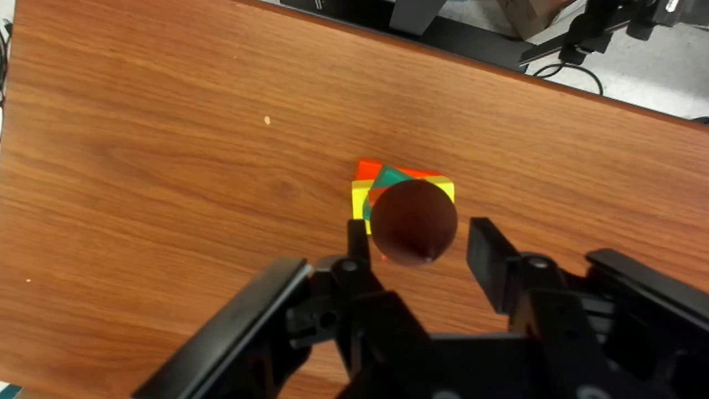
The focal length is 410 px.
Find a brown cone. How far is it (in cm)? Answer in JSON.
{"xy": [414, 215], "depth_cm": 16.9}
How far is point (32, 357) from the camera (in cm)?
33.1
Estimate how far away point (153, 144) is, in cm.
29.5
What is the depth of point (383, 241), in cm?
17.5
